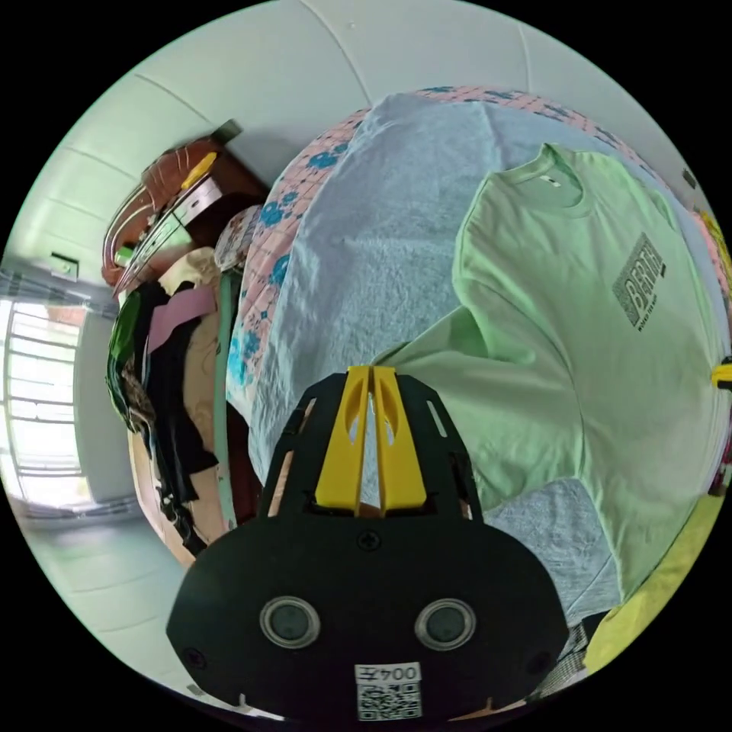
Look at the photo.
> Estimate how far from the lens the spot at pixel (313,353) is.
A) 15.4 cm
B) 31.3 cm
B)
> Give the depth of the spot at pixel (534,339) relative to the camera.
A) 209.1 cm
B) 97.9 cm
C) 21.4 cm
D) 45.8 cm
C)
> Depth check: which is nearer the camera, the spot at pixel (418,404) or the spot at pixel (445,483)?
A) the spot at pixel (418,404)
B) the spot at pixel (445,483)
B)
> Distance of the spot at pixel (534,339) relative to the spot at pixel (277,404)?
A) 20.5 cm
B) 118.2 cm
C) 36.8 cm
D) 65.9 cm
C)
